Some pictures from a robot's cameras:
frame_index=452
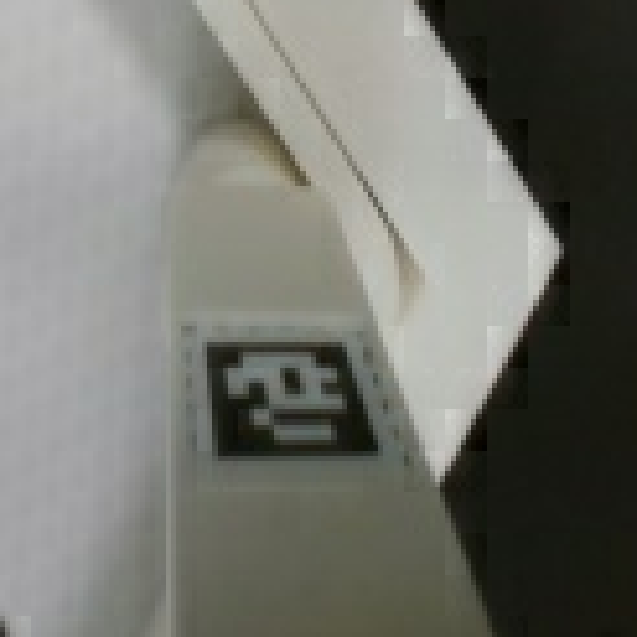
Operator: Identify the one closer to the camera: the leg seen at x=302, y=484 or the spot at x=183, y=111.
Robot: The leg seen at x=302, y=484
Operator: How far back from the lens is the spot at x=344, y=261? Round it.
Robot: 14cm
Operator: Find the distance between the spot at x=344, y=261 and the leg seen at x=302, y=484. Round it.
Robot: 5cm
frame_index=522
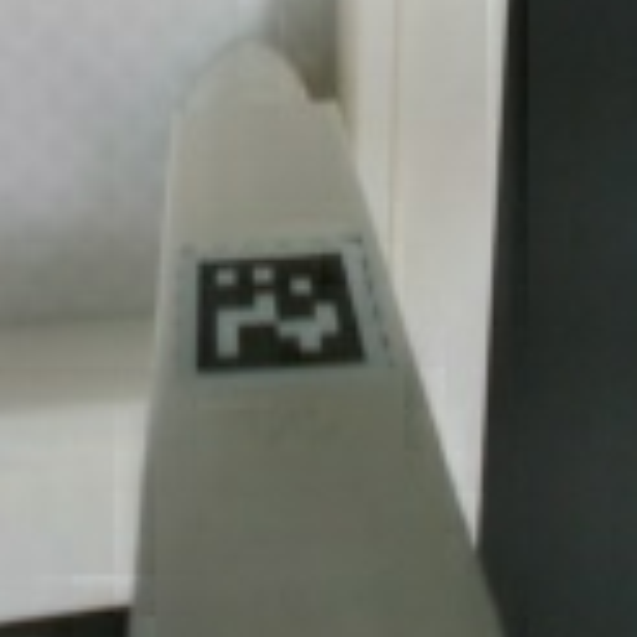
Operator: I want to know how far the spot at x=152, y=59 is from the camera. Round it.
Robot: 18cm
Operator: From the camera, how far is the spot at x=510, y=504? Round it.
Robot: 22cm
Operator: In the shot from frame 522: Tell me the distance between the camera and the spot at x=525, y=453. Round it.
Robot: 22cm
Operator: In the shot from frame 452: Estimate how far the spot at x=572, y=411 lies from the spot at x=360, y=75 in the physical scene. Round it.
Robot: 9cm
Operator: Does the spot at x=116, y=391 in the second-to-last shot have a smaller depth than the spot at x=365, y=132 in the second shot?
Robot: No
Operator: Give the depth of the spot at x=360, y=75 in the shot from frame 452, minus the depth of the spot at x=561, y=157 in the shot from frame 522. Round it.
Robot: -4cm
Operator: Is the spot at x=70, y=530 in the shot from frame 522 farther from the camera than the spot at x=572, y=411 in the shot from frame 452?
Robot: No
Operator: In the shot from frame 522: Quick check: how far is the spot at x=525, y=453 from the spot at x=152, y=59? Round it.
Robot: 11cm
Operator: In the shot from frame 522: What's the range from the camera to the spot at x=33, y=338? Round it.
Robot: 18cm
